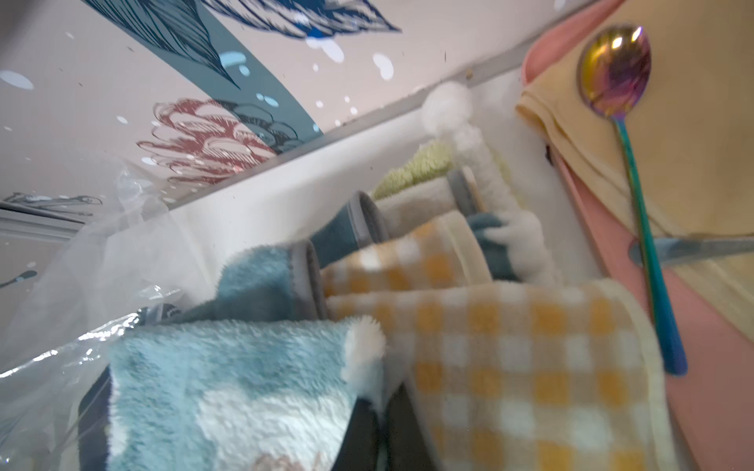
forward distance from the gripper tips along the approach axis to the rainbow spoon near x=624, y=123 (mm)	132
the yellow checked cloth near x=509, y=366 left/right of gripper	right
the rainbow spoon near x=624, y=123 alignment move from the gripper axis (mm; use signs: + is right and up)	(167, 70)
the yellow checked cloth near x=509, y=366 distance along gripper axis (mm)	10
